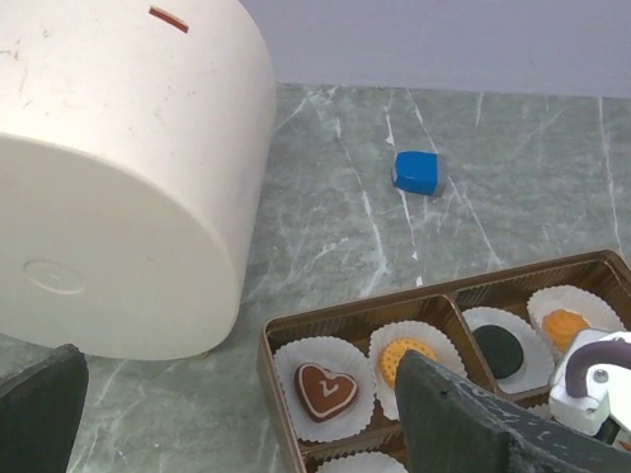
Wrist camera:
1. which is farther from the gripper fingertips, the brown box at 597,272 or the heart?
the brown box
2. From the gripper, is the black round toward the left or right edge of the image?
right
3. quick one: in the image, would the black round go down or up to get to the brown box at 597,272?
up
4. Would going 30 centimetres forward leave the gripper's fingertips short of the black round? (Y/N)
N
